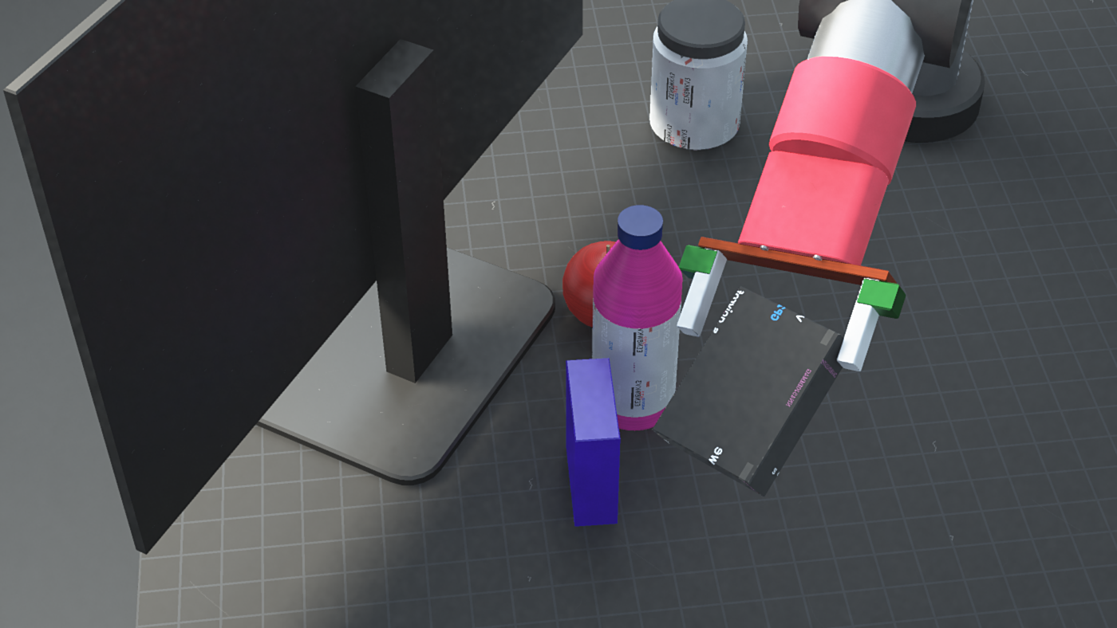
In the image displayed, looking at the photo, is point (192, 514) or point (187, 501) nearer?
point (187, 501)

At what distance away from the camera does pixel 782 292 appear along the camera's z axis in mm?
1402

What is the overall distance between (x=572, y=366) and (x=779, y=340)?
24.2cm

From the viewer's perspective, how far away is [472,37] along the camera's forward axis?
127.4 centimetres

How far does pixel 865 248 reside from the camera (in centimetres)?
102.7

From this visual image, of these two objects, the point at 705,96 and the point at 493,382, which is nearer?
the point at 493,382

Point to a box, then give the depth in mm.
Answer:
[751, 390], 1007 mm

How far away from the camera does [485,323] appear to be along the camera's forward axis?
1.37 meters

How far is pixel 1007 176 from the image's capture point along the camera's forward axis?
58.85 inches

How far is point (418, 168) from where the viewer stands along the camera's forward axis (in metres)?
1.20

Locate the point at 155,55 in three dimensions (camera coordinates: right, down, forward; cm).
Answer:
(-20.9, -13.4, 93.3)

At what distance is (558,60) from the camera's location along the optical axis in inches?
56.43

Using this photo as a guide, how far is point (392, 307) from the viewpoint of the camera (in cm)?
127.5

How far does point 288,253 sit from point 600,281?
0.22 metres

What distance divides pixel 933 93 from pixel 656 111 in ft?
0.77

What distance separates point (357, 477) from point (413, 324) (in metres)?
0.12

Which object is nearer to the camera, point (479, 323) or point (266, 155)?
point (266, 155)

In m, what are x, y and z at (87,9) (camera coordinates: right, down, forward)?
(-0.782, -0.505, 2.985)

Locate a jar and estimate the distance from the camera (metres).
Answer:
(698, 73), 1.453 metres
